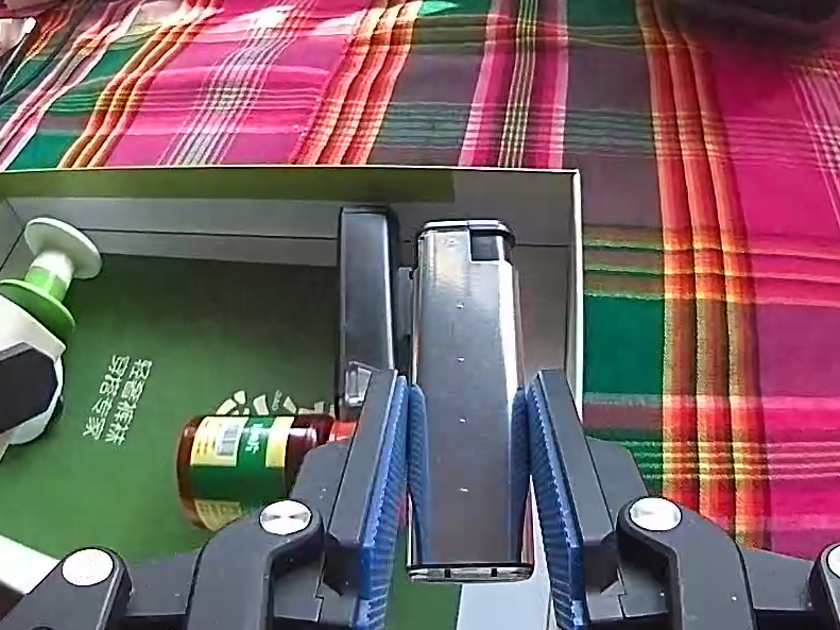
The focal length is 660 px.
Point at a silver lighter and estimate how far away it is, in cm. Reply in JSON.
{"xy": [464, 364], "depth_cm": 12.0}
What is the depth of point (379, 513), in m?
0.080
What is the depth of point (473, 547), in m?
0.097
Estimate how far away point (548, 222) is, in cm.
20.4
